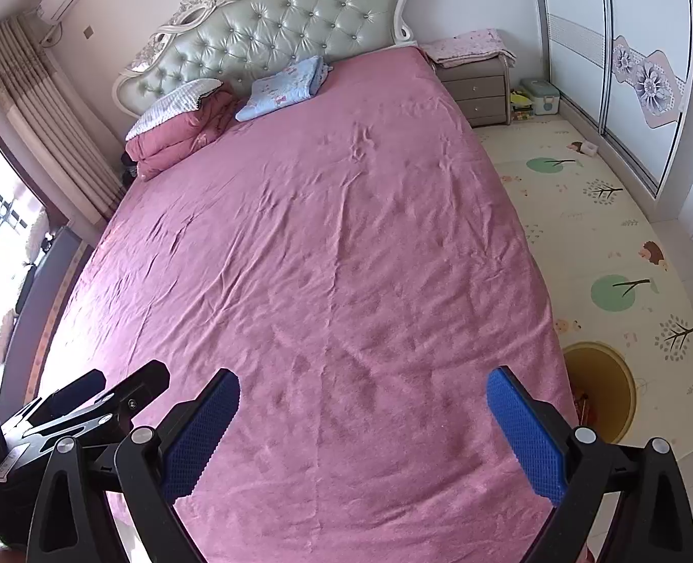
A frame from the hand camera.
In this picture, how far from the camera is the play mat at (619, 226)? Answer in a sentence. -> The play mat at (619, 226) sits 37.3in from the camera.
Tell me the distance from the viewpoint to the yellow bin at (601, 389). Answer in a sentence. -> The camera is separated from the yellow bin at (601, 389) by 24.0in.
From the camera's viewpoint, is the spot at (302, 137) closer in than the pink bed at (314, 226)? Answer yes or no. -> no
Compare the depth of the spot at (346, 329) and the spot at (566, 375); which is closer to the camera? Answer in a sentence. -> Measured from the camera, the closer of the spot at (346, 329) and the spot at (566, 375) is the spot at (566, 375).
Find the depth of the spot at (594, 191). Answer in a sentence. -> The depth at the spot at (594, 191) is 42.6in.
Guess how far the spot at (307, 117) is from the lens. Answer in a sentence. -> The spot at (307, 117) sits 45.7in from the camera.
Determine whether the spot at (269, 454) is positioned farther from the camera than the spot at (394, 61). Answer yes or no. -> no
